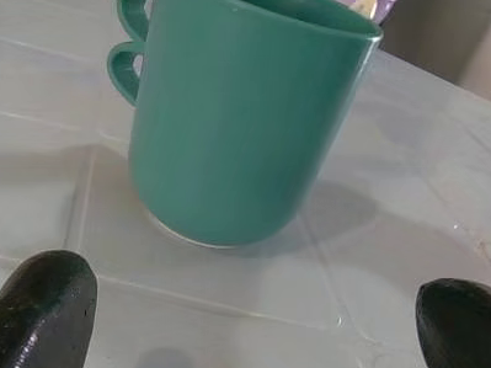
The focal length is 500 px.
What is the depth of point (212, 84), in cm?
16.2
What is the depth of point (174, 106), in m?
0.173
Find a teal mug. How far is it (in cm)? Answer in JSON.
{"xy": [236, 100], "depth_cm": 16.3}
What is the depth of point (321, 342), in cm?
18.1
